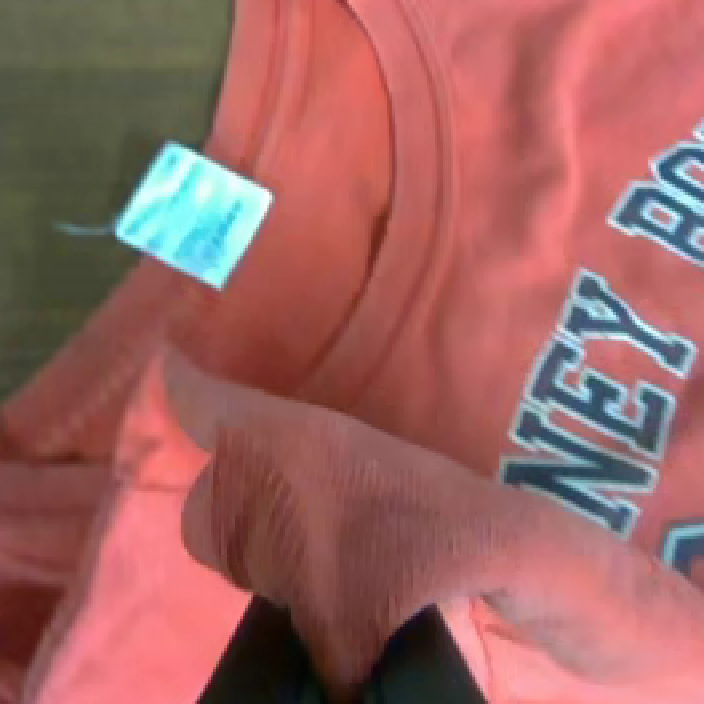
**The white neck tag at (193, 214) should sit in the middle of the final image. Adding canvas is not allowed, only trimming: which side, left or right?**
right

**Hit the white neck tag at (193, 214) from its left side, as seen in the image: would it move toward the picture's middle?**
yes

